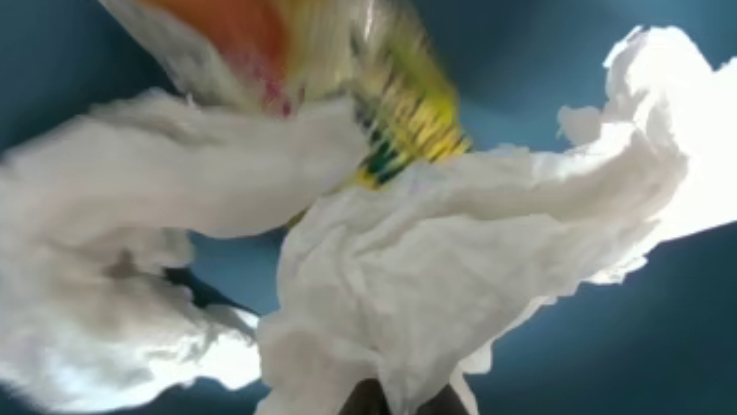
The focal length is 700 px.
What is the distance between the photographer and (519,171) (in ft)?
0.376

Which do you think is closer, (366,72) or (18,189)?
(18,189)

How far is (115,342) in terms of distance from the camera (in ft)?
0.405

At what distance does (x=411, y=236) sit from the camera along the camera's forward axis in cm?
11.3

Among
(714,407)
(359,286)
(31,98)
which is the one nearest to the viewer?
(359,286)

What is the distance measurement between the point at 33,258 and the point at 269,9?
0.209 ft

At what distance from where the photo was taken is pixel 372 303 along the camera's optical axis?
0.366 ft

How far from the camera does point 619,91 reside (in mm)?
118

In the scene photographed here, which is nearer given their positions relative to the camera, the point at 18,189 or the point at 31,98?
the point at 18,189

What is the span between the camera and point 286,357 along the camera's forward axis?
118 millimetres

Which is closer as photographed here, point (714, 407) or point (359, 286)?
point (359, 286)

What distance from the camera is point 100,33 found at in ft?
0.510

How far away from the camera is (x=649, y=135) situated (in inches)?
4.52

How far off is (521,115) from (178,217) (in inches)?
3.47

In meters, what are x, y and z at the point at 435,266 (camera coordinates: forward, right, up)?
(0.111, 0.011, -0.009)

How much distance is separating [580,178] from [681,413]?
5.7 centimetres

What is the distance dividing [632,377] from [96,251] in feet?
0.357

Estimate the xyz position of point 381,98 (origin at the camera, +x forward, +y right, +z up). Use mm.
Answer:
(139, 3, 22)

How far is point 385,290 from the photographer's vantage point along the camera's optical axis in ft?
0.364

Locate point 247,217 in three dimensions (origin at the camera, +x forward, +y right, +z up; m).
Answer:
(0.125, -0.021, -0.002)

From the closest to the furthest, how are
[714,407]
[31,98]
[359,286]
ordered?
[359,286] < [714,407] < [31,98]

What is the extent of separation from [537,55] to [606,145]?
60 millimetres

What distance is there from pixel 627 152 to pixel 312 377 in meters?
0.063
